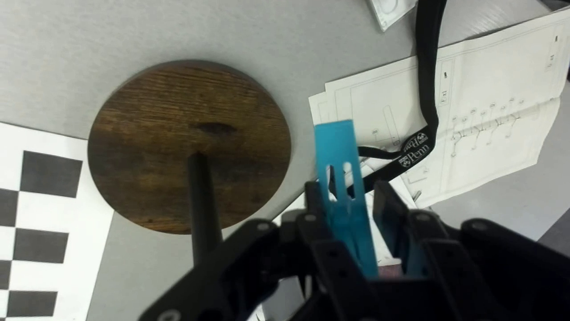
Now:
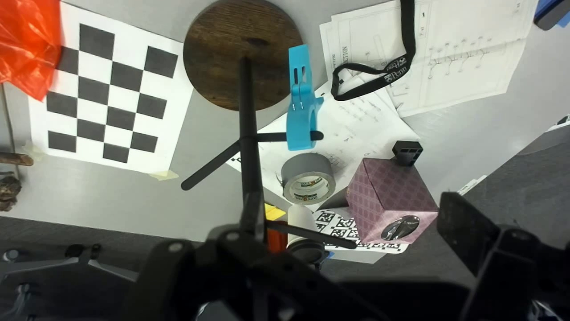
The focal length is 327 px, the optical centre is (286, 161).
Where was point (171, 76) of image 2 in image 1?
[72, 194]
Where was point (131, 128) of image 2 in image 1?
[5, 286]
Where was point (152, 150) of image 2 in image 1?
[49, 312]
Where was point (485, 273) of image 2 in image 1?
on the gripper
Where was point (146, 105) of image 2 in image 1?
[31, 246]
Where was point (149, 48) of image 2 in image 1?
[27, 154]
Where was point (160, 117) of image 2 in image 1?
[58, 260]
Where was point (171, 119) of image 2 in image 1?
[78, 261]
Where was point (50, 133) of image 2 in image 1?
out of view
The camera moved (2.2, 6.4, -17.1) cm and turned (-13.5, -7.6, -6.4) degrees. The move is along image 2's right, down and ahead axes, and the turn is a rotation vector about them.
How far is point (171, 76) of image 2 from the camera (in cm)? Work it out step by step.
Match in image 1: (72, 194)
Lens distortion: small
With the camera's turn undone = (72, 194) rotated by (13.5, 7.6, 6.4) degrees = (129, 97)
Disparity in x = 129 - 171 = -42 px
Pixels from centre = 129 - 286 = -157 px
Depth = (focal length * move right - pixels from centre * move ahead) / disparity = (327 * 2.2 - (-157) * (-17.1)) / (-42) = (719.4 - 2684.7) / (-42) = -1965.3 / (-42) = 46.8 cm
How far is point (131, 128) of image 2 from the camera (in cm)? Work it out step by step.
Match in image 1: (5, 286)
Lens distortion: small
With the camera's turn undone = (5, 286) rotated by (13.5, 7.6, 6.4) degrees = (77, 171)
Disparity in x = 77 - 131 = -54 px
Pixels from centre = 77 - 286 = -209 px
Depth = (focal length * move right - pixels from centre * move ahead) / disparity = (327 * 2.2 - (-209) * (-17.1)) / (-54) = (719.4 - 3573.9) / (-54) = -2854.5 / (-54) = 52.9 cm
